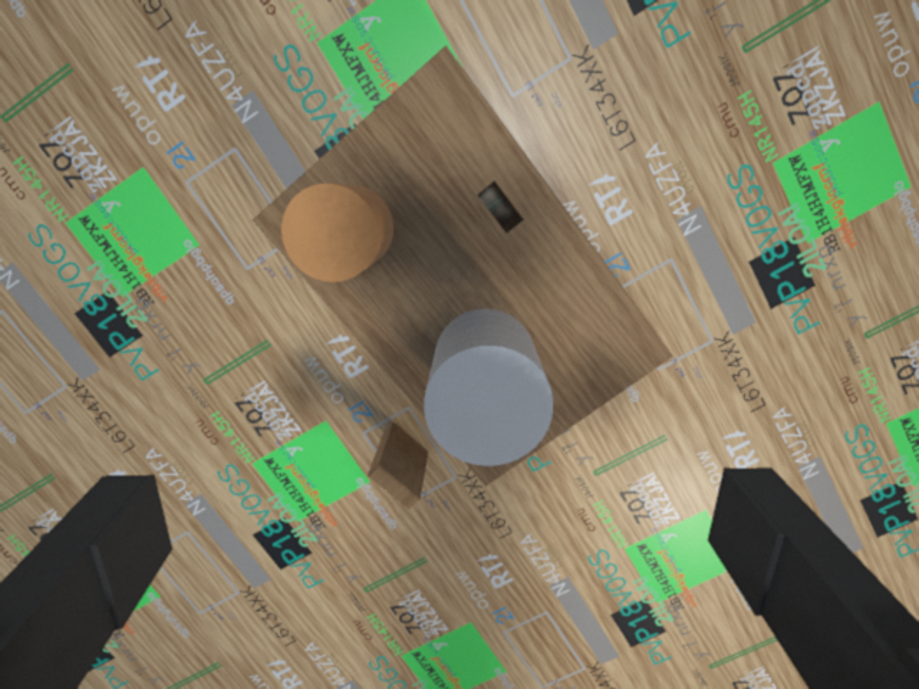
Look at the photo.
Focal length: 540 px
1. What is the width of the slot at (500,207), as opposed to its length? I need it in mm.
10 mm.
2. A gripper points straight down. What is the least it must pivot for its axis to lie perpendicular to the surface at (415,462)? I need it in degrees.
90 deg.
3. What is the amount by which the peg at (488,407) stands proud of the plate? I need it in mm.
64 mm.
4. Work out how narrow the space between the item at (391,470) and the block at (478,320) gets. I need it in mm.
24 mm.
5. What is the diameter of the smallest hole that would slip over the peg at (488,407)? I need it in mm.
49 mm.
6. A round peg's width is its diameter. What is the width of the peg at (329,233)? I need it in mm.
37 mm.
